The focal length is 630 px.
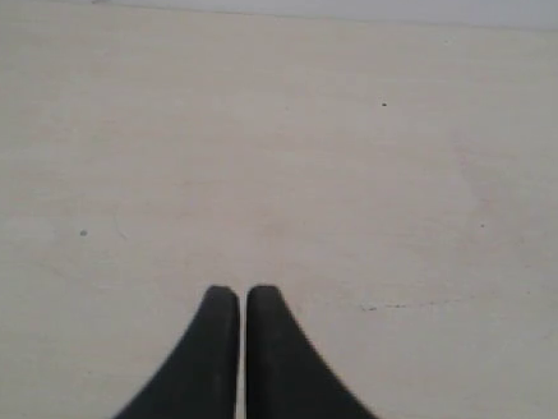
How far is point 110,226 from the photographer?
38.3 centimetres

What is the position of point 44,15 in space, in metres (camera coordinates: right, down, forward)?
(-0.240, -0.197, 0.623)

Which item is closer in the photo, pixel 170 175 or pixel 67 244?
pixel 67 244

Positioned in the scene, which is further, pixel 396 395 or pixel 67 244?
pixel 67 244

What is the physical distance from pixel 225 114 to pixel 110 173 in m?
0.112

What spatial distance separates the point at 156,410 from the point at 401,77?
515mm

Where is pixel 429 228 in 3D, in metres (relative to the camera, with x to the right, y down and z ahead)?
(0.094, 0.011, 0.399)

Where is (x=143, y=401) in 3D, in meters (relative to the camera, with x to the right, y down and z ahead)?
(-0.017, 0.023, 0.079)

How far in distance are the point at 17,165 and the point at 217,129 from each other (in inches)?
5.70

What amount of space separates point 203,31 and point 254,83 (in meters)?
0.118

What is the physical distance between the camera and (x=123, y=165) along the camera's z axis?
433 mm

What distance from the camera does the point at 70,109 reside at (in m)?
0.485

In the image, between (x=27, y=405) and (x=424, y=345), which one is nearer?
(x=27, y=405)

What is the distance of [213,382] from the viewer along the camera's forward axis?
8.3 cm

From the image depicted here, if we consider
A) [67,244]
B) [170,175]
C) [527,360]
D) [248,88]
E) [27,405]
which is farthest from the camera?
[248,88]

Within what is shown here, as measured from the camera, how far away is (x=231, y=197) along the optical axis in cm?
41.1

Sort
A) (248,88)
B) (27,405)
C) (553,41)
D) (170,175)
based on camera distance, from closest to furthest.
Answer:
(27,405), (170,175), (248,88), (553,41)

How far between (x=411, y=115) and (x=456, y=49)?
0.144 metres

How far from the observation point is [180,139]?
1.512 ft

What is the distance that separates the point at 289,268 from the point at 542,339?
0.444 ft

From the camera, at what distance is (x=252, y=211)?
402 mm

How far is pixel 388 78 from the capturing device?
0.553 m

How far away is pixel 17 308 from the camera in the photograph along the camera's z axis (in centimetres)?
33.0
